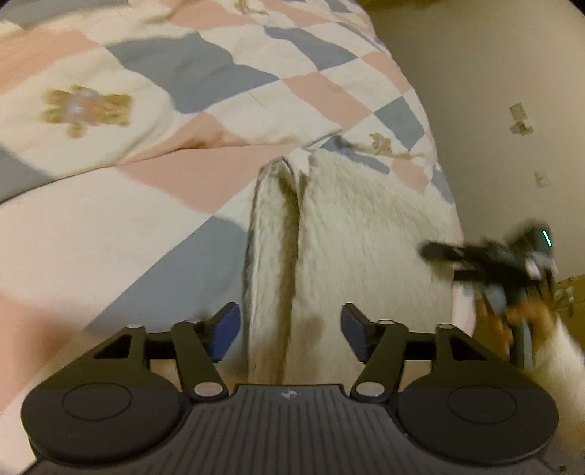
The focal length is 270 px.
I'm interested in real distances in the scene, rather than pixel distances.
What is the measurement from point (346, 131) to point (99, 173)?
0.359m

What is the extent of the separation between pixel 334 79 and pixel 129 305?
476 millimetres

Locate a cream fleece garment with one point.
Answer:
(347, 238)

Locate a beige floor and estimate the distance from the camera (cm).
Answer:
(494, 91), 106.4 cm

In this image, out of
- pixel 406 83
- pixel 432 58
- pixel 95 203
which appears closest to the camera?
pixel 95 203

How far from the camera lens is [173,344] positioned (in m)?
0.086

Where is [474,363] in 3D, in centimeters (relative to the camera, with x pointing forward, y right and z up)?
(6.4, 5.5, -3.4)

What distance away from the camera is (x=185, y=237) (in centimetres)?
19.9

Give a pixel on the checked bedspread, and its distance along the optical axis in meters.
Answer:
(183, 73), 0.224 meters

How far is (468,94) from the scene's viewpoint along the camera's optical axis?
1191mm

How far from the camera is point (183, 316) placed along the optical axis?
0.178 meters

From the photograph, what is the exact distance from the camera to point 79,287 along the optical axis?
0.130 m

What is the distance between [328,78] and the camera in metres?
0.417

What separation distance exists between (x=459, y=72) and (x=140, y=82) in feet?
5.858

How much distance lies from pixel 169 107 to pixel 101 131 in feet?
0.237

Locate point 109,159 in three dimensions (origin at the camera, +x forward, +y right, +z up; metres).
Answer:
(0.162, -0.132, 0.065)

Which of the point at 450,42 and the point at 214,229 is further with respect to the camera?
the point at 450,42

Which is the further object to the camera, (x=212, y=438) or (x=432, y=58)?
(x=432, y=58)

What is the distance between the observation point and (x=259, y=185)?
254 millimetres

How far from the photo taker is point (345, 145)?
15.87 inches
